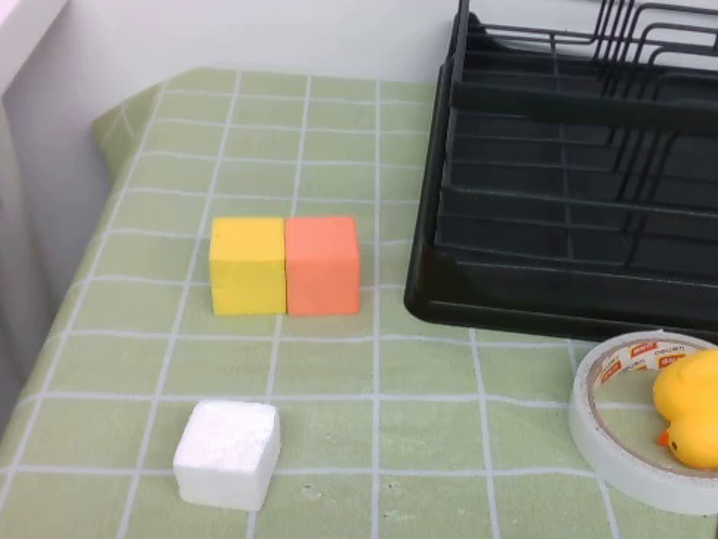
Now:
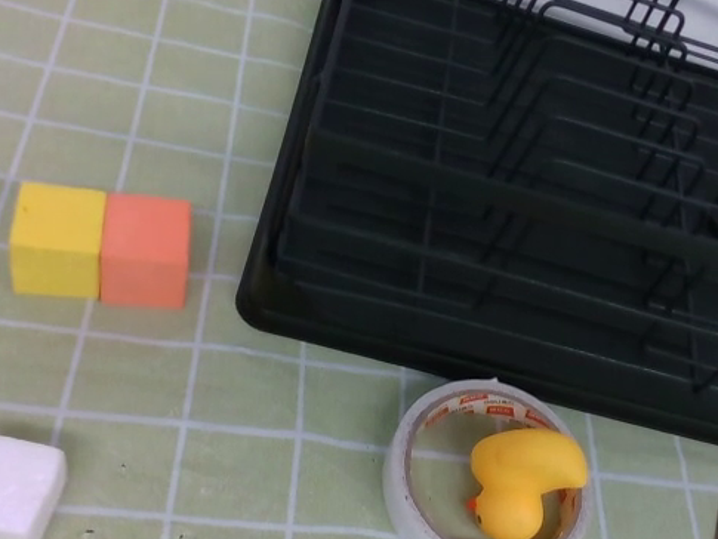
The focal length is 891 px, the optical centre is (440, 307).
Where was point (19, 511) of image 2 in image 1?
[247, 455]
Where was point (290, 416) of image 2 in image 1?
[471, 383]
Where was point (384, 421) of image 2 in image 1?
[560, 382]
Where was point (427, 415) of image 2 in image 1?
[601, 364]
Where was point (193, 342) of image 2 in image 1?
[372, 336]
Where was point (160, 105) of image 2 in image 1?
[314, 173]
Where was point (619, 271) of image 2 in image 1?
out of view
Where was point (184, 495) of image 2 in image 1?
[386, 453]
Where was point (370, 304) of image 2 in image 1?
[528, 276]
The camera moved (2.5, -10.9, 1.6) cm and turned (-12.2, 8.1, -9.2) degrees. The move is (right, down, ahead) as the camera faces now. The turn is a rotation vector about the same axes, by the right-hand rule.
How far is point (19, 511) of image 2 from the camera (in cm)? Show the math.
In image 1: (247, 455)
Lens distortion: small
Without the rotation = (247, 455) rotated by (12.2, -8.1, 9.2) degrees = (106, 222)
Disparity in y = 222 - 511 = -289 px
Pixels from centre = 222 - 307 = -85 px
Depth = (focal length * move down - pixels from centre * move ahead) / disparity = (891 * (-10.9) - (-85) * 1.6) / (-289) = (-9711.9 - (-136)) / (-289) = -9575.9 / (-289) = 33.1 cm
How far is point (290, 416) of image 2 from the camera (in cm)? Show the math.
In image 1: (471, 383)
Lens distortion: small
Without the rotation = (471, 383) rotated by (12.2, -8.1, 9.2) degrees = (347, 187)
Disparity in y = 187 - 416 = -229 px
Pixels from centre = 187 - 307 = -120 px
Depth = (focal length * move down - pixels from centre * move ahead) / disparity = (891 * (-10.9) - (-120) * 1.6) / (-229) = (-9711.9 - (-192)) / (-229) = -9519.9 / (-229) = 41.6 cm
